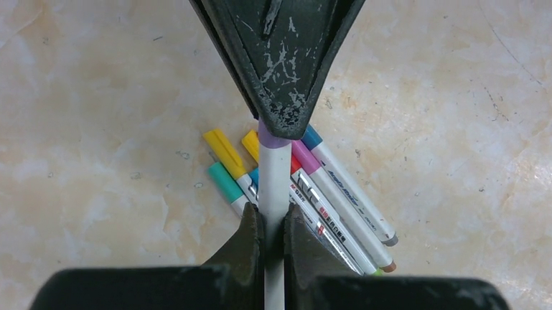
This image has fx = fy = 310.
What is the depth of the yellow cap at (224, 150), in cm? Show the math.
True size ≈ 3.9 cm
Endpoints: (210, 131), (242, 175)
Apparent size = √((242 − 210)² + (175 − 131)²) = 54 px
Distance from the camera = focal length × true size / apparent size = 310 × 3.9 / 54 = 22.4 cm
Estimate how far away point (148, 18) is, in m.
0.234
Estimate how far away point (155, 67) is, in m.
0.233
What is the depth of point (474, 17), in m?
0.244
